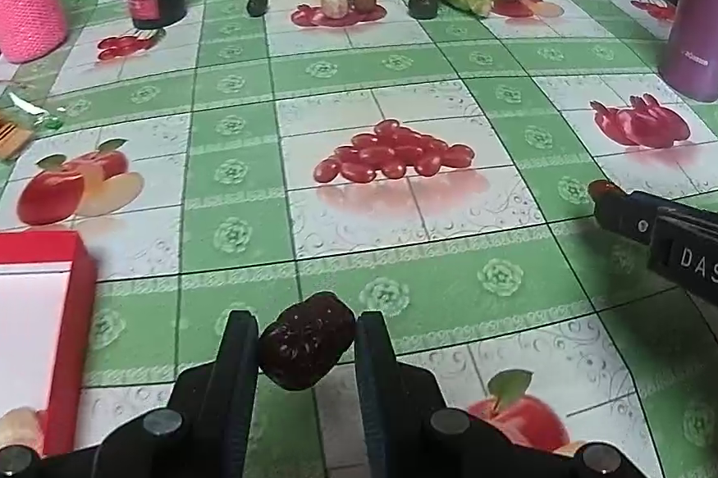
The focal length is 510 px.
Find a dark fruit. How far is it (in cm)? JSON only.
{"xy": [308, 337], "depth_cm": 11.6}
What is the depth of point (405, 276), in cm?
23.4
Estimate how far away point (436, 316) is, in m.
0.216
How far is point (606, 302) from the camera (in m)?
0.209
